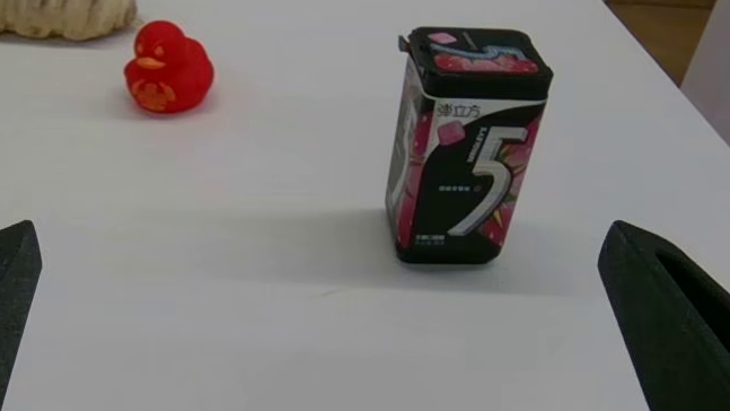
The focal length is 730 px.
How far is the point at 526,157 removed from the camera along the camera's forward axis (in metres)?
0.33

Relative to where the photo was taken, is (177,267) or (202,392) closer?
(202,392)

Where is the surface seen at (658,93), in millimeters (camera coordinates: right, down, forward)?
(193, -73, 534)

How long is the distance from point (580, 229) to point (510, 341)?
0.10m

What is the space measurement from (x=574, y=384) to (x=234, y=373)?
0.14 m

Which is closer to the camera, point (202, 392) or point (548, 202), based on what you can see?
point (202, 392)

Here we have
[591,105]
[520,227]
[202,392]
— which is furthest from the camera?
[591,105]

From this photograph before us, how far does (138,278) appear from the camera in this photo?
329 mm

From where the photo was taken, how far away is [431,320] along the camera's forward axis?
1.096 feet

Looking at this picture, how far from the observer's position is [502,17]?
23.99 inches

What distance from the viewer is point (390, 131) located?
455mm

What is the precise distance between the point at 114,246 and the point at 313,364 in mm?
118

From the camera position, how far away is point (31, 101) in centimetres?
43.9

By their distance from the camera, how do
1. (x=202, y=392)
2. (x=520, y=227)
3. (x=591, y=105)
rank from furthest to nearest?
(x=591, y=105) → (x=520, y=227) → (x=202, y=392)

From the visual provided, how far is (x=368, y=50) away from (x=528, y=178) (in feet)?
0.56

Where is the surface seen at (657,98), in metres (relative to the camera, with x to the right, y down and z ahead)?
(0.191, -0.069, 0.529)

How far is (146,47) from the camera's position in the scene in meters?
0.43

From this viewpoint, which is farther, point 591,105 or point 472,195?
point 591,105

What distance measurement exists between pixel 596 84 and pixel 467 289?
0.24 meters

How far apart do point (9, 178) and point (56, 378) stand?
145mm

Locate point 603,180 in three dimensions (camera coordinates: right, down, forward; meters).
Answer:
(0.132, -0.013, 0.439)

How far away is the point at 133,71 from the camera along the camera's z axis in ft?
1.39

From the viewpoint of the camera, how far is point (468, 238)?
13.78 inches
